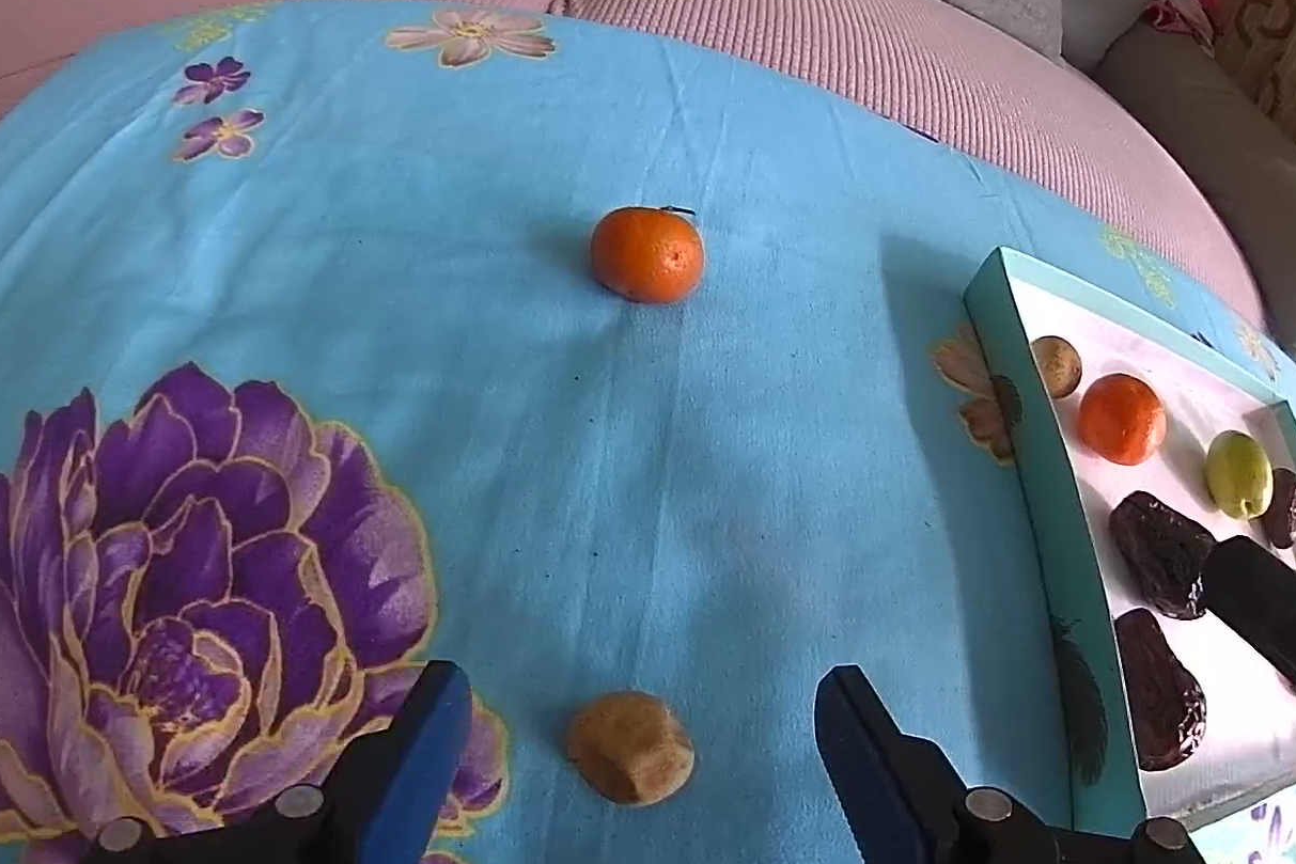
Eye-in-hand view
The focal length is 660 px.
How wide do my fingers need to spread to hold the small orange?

The small orange: about 0.036 m.

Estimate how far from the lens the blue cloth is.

Approximately 0.181 m.

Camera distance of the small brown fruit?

0.125 m, roughly.

